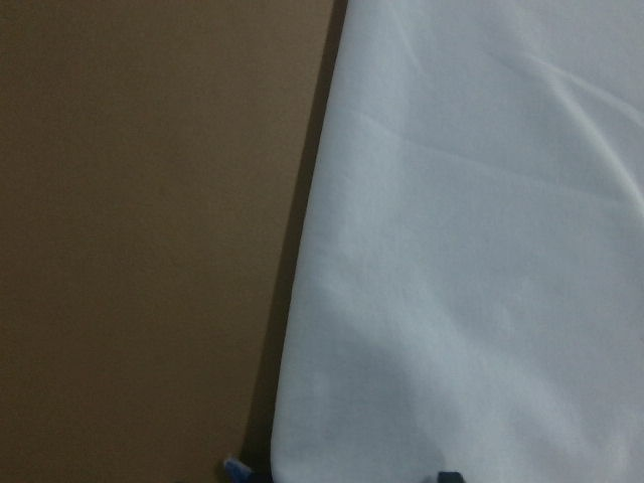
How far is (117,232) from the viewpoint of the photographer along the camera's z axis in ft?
0.483

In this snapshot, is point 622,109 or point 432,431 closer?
point 432,431

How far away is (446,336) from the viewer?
0.185 m

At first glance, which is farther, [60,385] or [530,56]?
[530,56]

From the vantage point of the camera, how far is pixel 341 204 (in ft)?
0.574

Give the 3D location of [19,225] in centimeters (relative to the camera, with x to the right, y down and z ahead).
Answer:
(-8.9, -0.5, 13.8)

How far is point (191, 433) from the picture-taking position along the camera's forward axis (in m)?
0.150

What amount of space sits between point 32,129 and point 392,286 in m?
0.131

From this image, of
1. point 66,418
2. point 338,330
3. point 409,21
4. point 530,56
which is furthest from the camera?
point 530,56

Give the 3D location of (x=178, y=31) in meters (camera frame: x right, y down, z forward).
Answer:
(-0.049, -0.073, 0.159)

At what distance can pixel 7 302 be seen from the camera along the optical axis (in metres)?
0.135

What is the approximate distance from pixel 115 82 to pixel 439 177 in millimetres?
124

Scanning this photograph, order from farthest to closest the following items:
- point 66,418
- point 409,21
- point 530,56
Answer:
point 530,56, point 409,21, point 66,418

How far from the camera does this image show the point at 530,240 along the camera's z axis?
205 mm

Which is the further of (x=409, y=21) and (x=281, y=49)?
(x=409, y=21)

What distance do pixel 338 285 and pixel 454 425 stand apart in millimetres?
71

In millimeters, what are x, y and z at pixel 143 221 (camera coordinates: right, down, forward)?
(-57, -7, 150)

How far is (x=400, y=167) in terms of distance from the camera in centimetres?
18.5

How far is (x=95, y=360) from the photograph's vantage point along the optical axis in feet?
0.465

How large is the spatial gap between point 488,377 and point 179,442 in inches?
4.72

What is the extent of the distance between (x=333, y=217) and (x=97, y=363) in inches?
3.60

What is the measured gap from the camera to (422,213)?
0.613ft

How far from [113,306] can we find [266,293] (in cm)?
4.9
